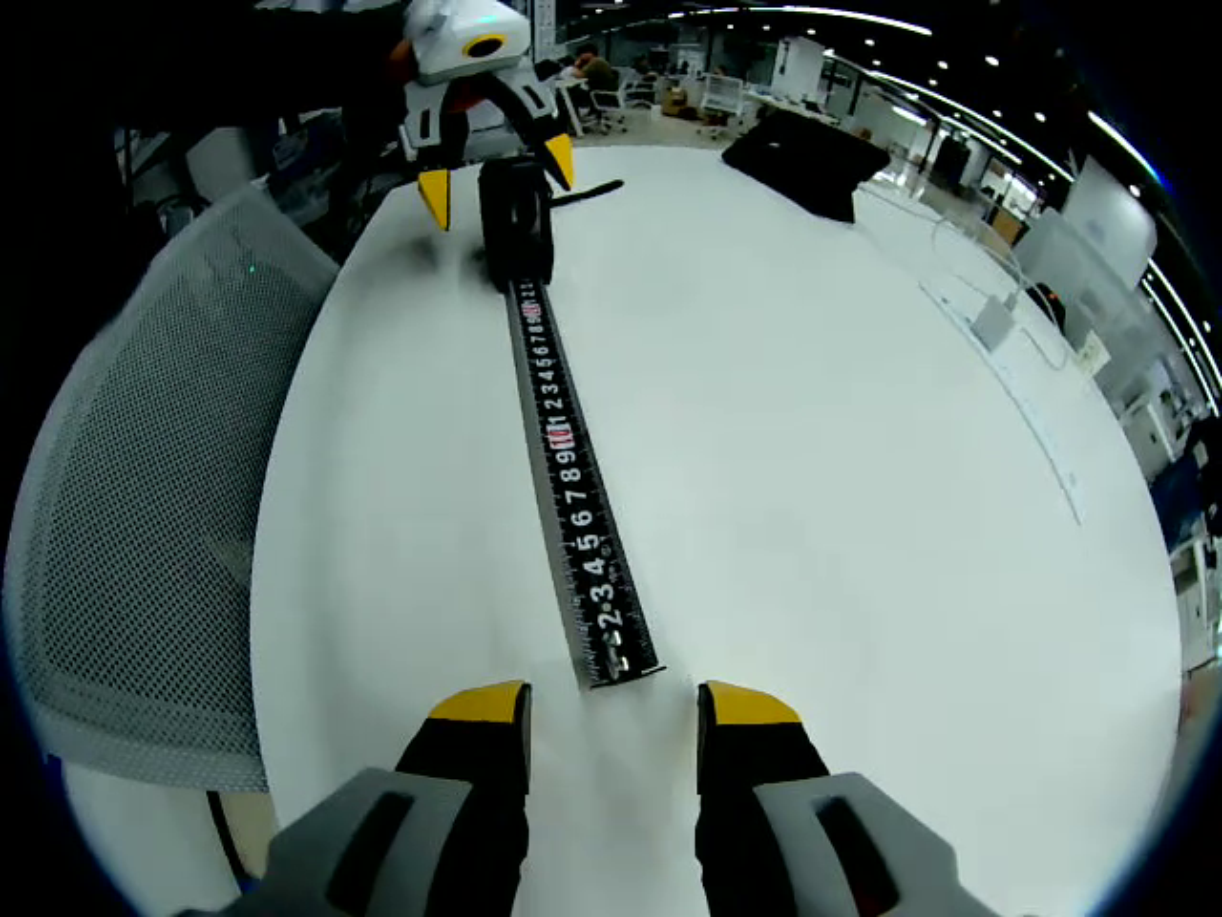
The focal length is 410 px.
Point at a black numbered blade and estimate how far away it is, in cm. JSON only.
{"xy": [600, 606], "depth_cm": 14.2}
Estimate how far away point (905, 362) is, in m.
0.221
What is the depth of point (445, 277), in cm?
25.4
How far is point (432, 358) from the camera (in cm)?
21.2
